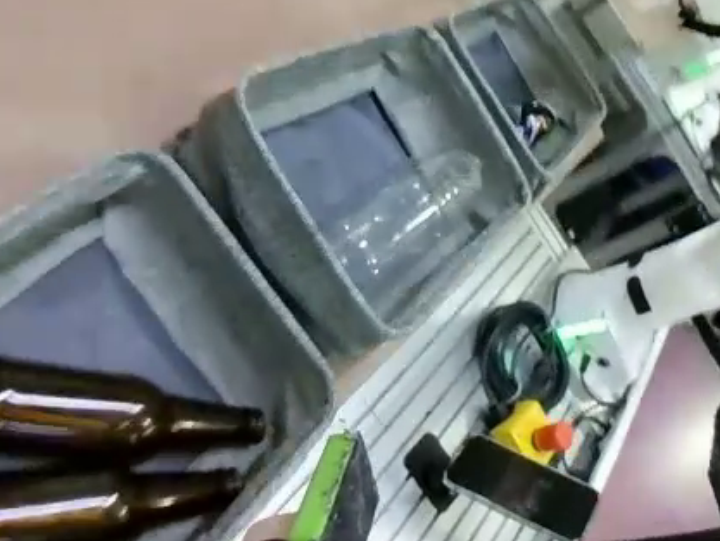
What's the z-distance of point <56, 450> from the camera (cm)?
Around 32.8 cm.
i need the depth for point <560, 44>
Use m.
Around 0.835 m.
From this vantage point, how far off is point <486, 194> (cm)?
About 63.9 cm from the camera.
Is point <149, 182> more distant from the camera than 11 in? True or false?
true
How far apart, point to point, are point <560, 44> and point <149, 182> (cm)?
It's about 66.2 cm.
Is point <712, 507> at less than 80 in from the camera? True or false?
true
